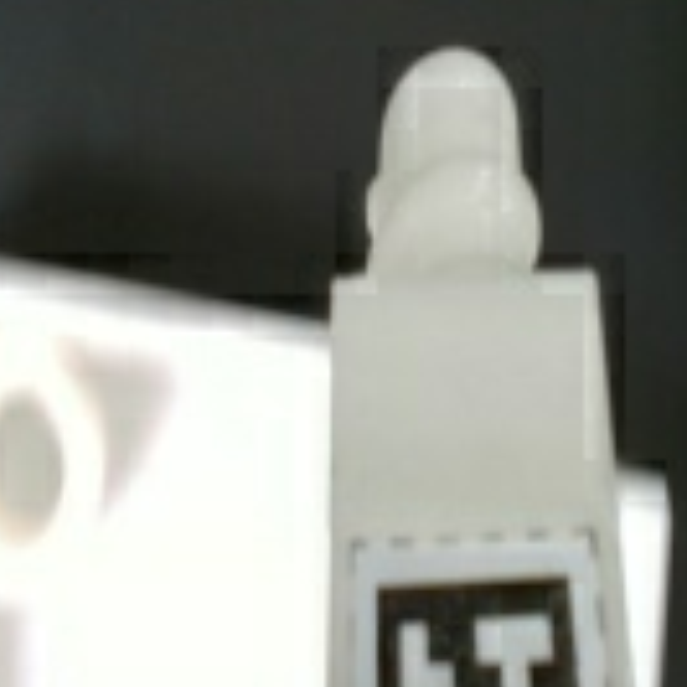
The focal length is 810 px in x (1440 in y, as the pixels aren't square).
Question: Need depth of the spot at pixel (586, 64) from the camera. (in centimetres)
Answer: 23.0 centimetres

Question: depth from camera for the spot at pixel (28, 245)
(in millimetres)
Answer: 223 millimetres

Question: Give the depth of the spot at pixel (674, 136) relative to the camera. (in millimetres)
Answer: 232 millimetres

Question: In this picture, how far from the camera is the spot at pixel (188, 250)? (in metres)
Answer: 0.225 metres

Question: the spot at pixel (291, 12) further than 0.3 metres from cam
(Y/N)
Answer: N

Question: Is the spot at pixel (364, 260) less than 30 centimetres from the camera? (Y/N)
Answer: Y

